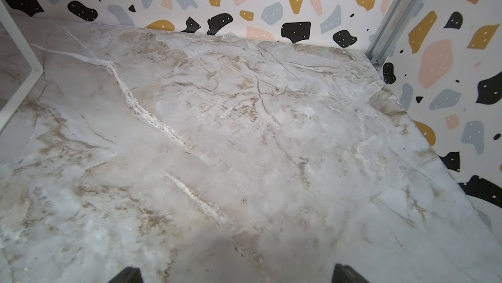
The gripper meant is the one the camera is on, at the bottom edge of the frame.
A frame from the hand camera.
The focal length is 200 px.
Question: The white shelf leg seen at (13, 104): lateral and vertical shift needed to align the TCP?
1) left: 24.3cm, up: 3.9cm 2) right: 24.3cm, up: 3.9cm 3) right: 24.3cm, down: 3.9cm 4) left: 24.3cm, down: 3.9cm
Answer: 1) left: 24.3cm, up: 3.9cm

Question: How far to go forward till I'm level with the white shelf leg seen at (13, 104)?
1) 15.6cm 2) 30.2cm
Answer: 1) 15.6cm

